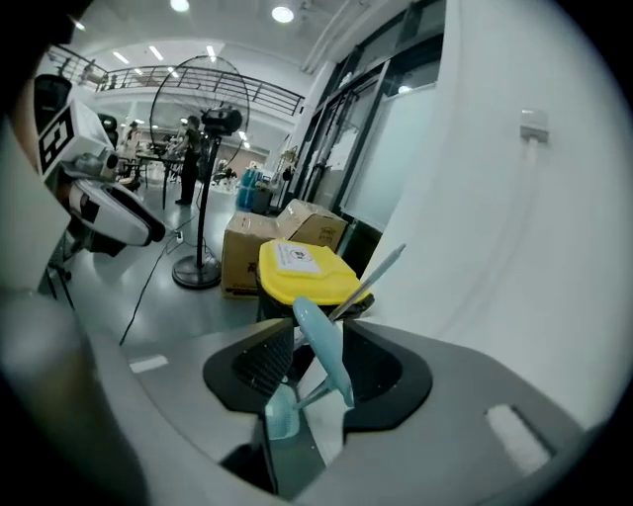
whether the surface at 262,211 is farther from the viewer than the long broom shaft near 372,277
yes
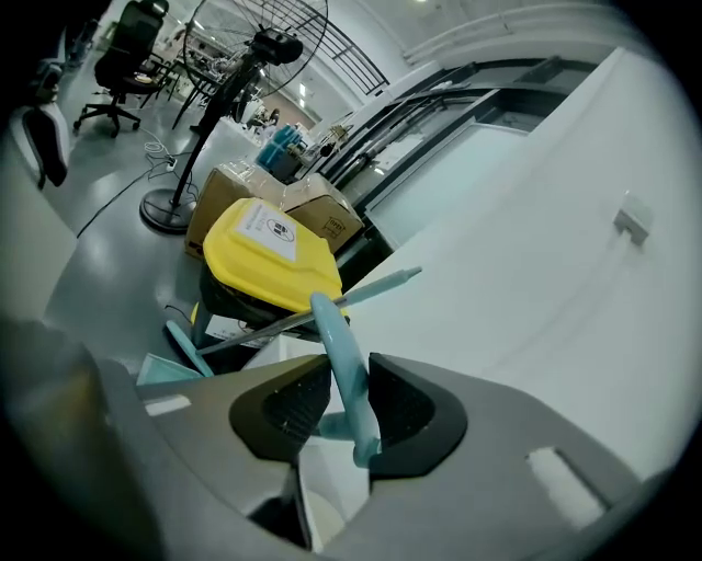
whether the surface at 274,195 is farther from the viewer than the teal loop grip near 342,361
yes
